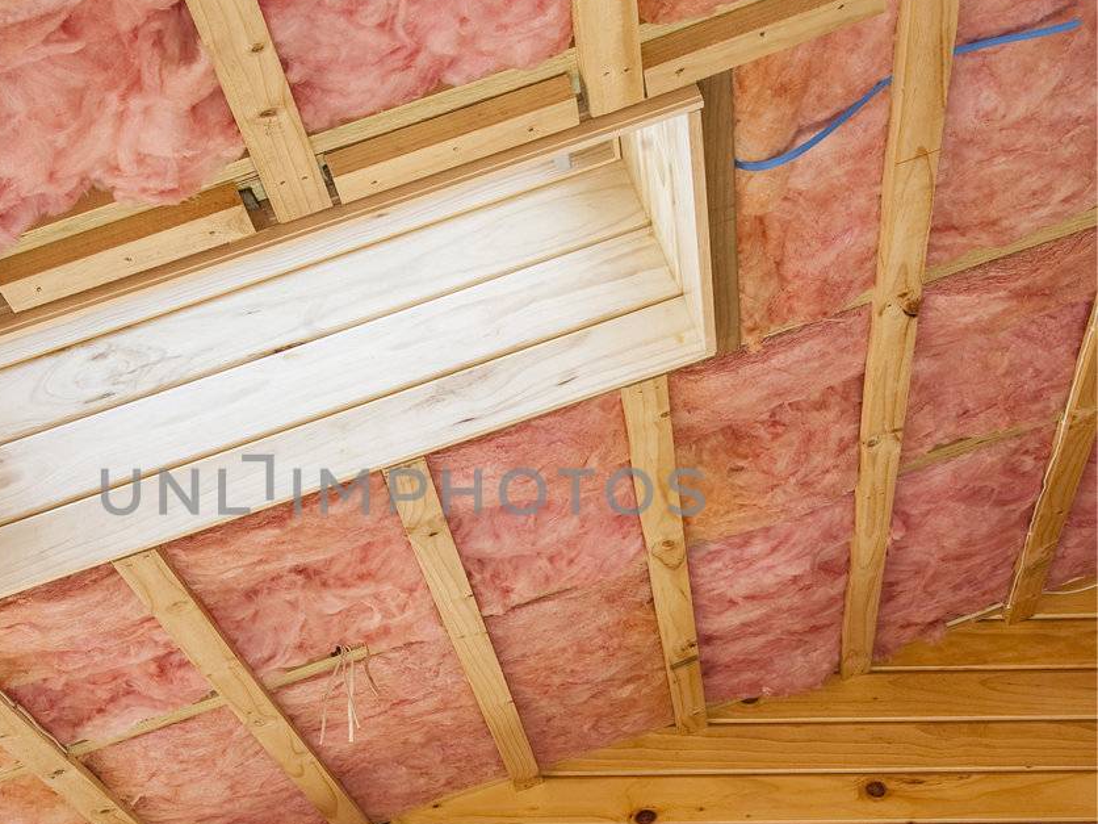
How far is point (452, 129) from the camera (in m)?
2.234
